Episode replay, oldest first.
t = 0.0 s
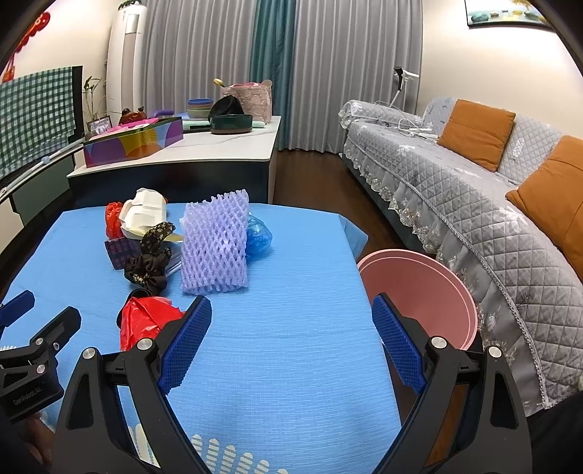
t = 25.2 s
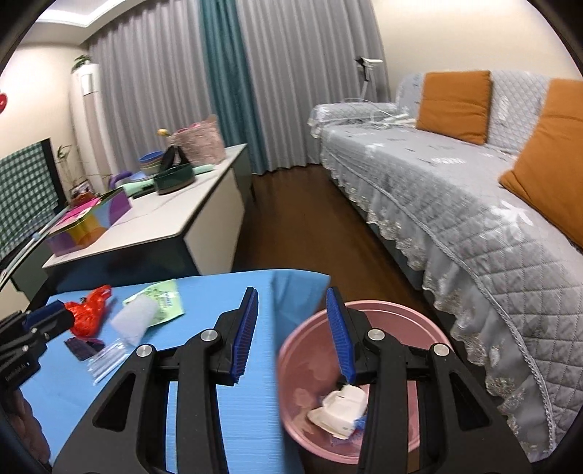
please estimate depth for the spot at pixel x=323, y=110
1.43 m.

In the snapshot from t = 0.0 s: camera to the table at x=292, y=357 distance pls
0.20 m.

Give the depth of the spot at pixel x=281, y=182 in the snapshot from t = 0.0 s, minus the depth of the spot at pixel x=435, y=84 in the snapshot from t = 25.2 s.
0.60 m.

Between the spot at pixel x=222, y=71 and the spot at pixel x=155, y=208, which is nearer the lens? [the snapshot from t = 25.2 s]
The spot at pixel x=155, y=208.

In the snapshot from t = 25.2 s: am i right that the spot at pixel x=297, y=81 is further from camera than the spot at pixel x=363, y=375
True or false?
True.

